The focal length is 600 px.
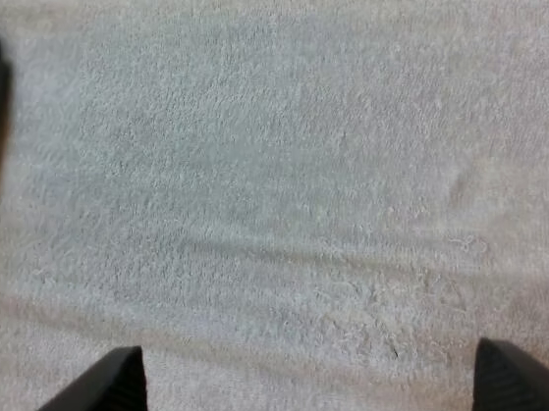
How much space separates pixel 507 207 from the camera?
33.7 cm

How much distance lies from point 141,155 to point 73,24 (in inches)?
5.30

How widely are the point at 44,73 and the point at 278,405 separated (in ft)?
1.017

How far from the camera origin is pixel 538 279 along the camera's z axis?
32.3 cm

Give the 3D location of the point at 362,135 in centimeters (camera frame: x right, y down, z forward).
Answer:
(5.5, -4.3, 37.4)

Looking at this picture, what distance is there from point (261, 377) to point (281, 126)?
161mm

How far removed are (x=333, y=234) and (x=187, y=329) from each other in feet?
0.369

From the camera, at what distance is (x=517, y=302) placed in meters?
0.324

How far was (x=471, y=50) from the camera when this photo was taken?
36.6 centimetres

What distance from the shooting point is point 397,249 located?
0.350 meters

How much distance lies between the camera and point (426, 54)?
0.374 metres

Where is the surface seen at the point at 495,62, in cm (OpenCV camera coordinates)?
(13.1, -8.5, 35.9)

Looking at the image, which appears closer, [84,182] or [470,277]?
[470,277]

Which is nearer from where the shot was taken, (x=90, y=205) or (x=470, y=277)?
(x=470, y=277)

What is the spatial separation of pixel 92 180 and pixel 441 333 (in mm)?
260

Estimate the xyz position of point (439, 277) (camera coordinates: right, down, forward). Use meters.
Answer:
(0.094, 0.041, 0.339)

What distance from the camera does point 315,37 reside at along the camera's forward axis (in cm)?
40.2

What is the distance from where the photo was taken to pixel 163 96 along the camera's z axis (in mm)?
430

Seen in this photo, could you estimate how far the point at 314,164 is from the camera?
0.380m

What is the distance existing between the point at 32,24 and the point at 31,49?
0.92 inches
